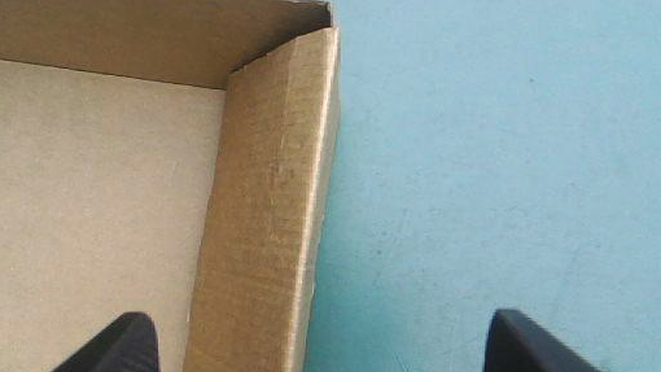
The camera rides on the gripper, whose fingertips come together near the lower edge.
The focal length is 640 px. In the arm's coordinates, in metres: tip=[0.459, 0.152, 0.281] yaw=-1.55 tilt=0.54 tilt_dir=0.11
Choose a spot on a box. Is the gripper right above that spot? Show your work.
Box: at (115, 145)
Going straight down, the gripper lands at: (329, 321)
Offset right in the picture ≈ -0.108 m
Offset up in the picture ≈ 0.085 m
Picture right, in the arm's axes = (cos(yaw), sin(yaw)) = (cos(-1.55), sin(-1.55)) = (0.021, -1.000)
Picture up, in the arm's axes = (-sin(yaw), cos(yaw)) = (1.000, 0.021)
Move = offset right × picture right + offset up × picture up = -0.108 × (0.021, -1.000) + 0.085 × (1.000, 0.021) = (0.083, 0.110) m
Goal = tip + move = (0.459, 0.152) + (0.083, 0.110) = (0.542, 0.262) m
Length of the move = √(0.083² + 0.110²) = 0.138 m
Lined up (within 0.02 m)? 0.138 ≥ 0.02, so no
